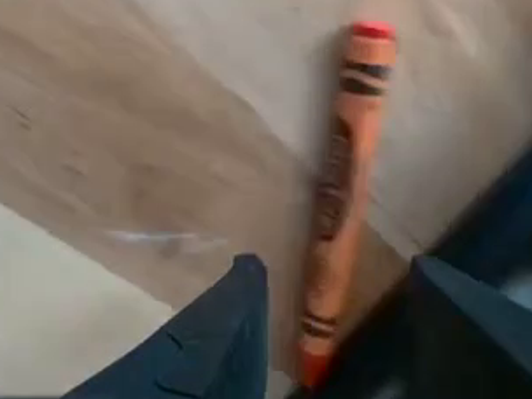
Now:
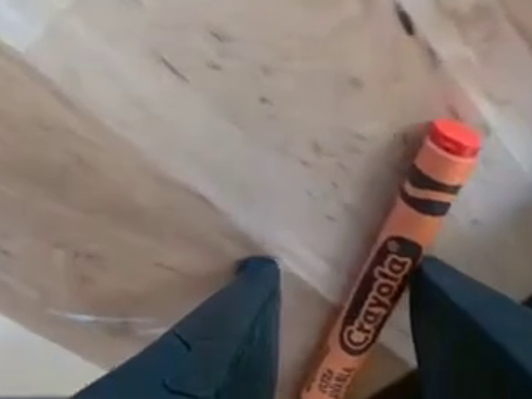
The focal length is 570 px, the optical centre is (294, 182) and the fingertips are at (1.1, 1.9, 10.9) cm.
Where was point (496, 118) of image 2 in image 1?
[455, 22]
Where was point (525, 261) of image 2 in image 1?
[481, 147]
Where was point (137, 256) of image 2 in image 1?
[190, 167]
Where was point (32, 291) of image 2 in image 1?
[91, 210]
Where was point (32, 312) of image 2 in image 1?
[90, 233]
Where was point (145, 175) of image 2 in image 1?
[201, 83]
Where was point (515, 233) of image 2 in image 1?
[473, 123]
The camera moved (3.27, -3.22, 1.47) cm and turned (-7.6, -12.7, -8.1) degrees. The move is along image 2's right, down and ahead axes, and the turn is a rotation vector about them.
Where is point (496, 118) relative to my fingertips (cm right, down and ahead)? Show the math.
In image 1: (455, 22)
Lens distortion: small
Corrected for the turn = (455, 22) rotated by (7.6, 12.7, 8.1) degrees = (646, -46)
Disparity in y = -46 - 118 = -164 px
Pixels from centre = -46 - 182 = -228 px
Depth = (focal length * move down - pixels from centre * move ahead) / disparity = (570 * (-3.22) - (-228) * 1.47) / (-164) = (-1835.4 - (-335.16)) / (-164) = -1500.24 / (-164) = 9.1 cm
Right of the camera = (x - centre x) * depth / focal length = (496 - 294) * 9.1 / 570 = 3.2 cm
Down from the camera = (y - centre y) * depth / focal length = (118 - 182) * 9.1 / 570 = -1.0 cm
Offset = (right, down, depth) - fingertips = (3.2, -1.0, 9.1) - (1.1, 1.9, 10.9) = (2.1, -2.9, -1.8) cm
Between the fingers? no
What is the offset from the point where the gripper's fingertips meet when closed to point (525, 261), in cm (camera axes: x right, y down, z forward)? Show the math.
In image 1: (481, 147)
Lens distortion: small
Corrected for the turn = (481, 147) rotated by (7.6, 12.7, 8.1) degrees = (648, 102)
Disparity in y = 102 - 261 = -159 px
Pixels from centre = 102 - 182 = -80 px
Depth = (focal length * move down - pixels from centre * move ahead) / disparity = (570 * (-3.22) - (-80) * 1.47) / (-159) = (-1835.4 - (-117.6)) / (-159) = -1717.8 / (-159) = 10.8 cm
Right of the camera = (x - centre x) * depth / focal length = (525 - 294) * 10.8 / 570 = 4.4 cm
Down from the camera = (y - centre y) * depth / focal length = (261 - 182) * 10.8 / 570 = 1.5 cm
Offset = (right, down, depth) - fingertips = (4.4, 1.5, 10.8) - (1.1, 1.9, 10.9) = (3.3, -0.4, -0.1) cm
Between the fingers? maybe
